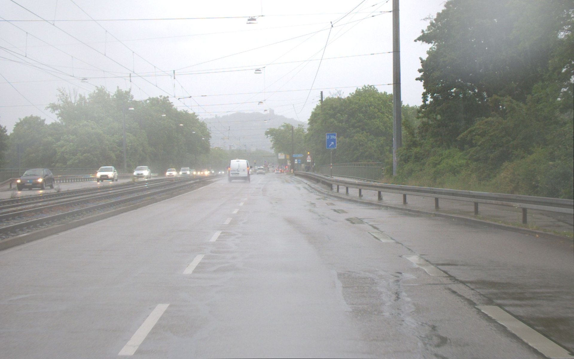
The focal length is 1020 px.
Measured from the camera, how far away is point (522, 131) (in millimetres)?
39505

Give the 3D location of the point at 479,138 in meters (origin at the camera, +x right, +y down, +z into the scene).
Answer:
(7.69, -1.47, 40.39)

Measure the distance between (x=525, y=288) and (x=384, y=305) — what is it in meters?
2.65

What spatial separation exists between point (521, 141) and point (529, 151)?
126 cm

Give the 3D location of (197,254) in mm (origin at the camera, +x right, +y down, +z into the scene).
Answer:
(-1486, 1336, 17451)

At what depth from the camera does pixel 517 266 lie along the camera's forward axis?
15876 mm

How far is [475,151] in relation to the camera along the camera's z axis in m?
45.1

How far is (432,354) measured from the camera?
8.57 m

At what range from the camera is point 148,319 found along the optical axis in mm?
10217

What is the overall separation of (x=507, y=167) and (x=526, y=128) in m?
7.27

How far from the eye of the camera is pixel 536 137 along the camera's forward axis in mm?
39132

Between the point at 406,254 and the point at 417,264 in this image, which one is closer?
the point at 417,264

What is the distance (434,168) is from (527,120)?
12.4m

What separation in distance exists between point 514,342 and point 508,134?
3068 cm

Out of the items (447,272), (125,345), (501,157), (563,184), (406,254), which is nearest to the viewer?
(125,345)

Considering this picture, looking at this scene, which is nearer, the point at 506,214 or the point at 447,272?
the point at 447,272

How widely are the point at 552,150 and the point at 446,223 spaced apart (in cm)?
909

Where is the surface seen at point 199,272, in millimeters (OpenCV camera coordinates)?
(-1204, 1350, 14389)

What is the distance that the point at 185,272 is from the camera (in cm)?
1421

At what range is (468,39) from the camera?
47.4m

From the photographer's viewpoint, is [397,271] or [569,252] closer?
[397,271]

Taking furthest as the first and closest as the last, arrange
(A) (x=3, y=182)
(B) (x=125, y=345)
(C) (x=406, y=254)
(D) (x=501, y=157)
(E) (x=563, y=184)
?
(A) (x=3, y=182), (D) (x=501, y=157), (E) (x=563, y=184), (C) (x=406, y=254), (B) (x=125, y=345)

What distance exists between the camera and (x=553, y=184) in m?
32.2
